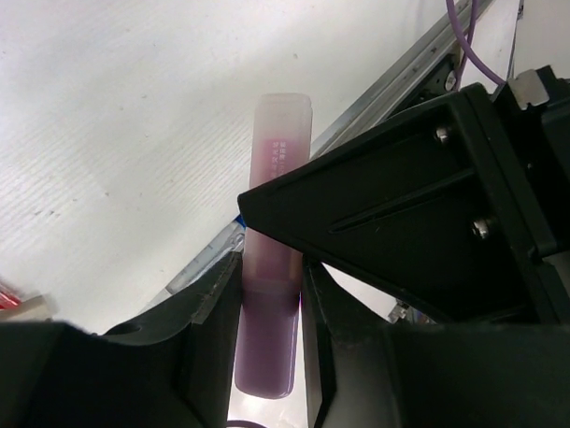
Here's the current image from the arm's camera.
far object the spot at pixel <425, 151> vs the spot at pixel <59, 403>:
The spot at pixel <425, 151>
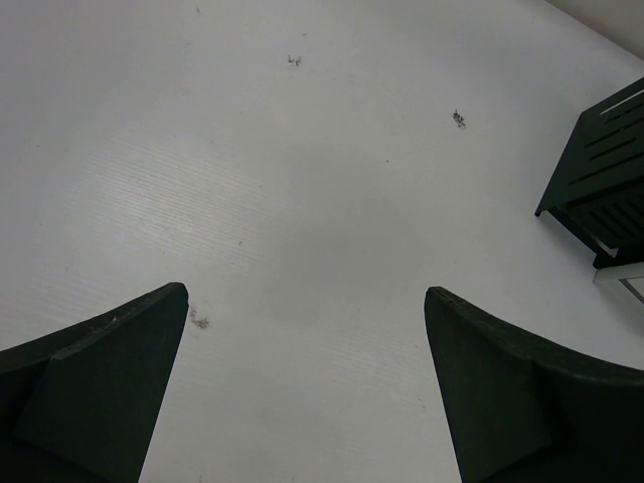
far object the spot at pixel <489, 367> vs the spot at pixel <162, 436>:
The spot at pixel <162, 436>
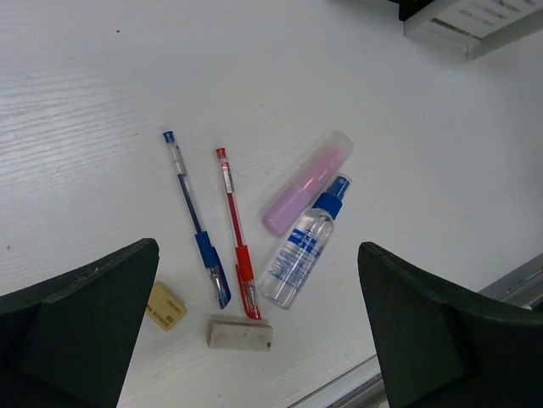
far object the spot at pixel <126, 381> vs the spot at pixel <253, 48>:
The spot at pixel <253, 48>
